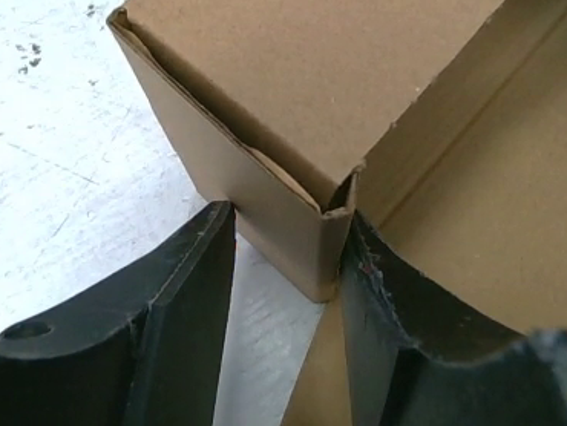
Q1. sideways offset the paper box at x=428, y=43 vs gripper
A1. Right: 26 millimeters

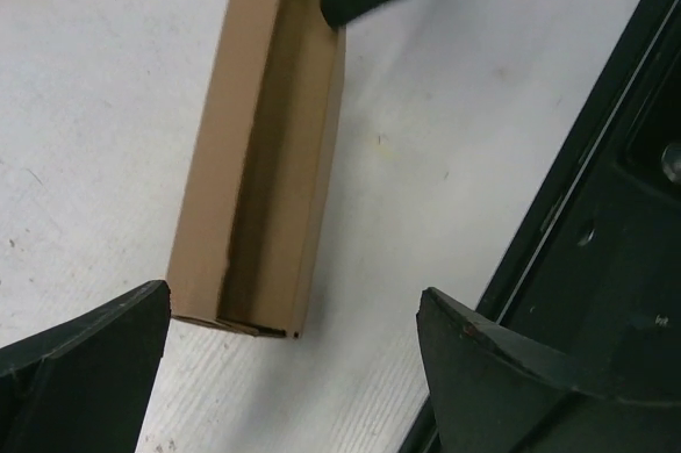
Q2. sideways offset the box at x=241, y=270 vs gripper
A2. Left: 23 millimeters

